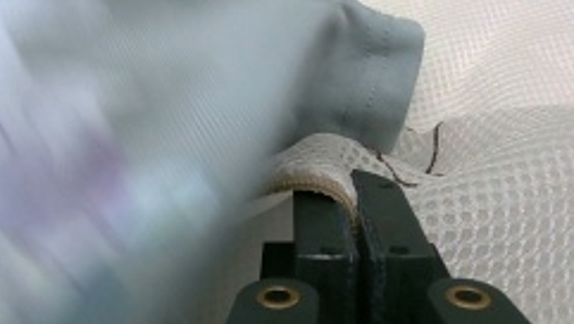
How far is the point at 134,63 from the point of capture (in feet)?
0.334

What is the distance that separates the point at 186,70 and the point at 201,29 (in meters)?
0.012

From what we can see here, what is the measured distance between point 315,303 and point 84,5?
7.7 centimetres

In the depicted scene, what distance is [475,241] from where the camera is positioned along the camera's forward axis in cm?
12.6

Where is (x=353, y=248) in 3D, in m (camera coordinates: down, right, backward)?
(0.013, 0.010, -0.079)

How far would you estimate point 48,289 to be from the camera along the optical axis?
8.8 centimetres

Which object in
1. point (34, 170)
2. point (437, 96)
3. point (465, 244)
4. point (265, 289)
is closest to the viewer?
point (265, 289)

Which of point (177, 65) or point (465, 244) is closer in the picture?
point (177, 65)

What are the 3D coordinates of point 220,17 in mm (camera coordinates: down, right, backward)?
(-31, -14, -115)

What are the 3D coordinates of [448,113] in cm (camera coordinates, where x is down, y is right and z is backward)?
(-2.0, 6.5, -20.7)

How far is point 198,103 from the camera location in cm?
10.1

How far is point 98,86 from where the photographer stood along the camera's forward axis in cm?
9.9

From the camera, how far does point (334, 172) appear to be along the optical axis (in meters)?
0.099

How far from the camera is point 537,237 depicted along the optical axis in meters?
0.130

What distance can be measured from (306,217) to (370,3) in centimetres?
19.2

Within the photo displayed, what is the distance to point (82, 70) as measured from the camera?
0.326 ft

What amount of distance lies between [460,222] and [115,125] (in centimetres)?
8.3

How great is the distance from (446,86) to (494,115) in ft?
0.080

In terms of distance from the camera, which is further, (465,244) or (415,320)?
(465,244)

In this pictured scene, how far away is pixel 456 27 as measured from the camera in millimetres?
240

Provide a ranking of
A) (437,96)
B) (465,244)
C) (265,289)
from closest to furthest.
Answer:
(265,289) → (465,244) → (437,96)

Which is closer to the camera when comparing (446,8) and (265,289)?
(265,289)
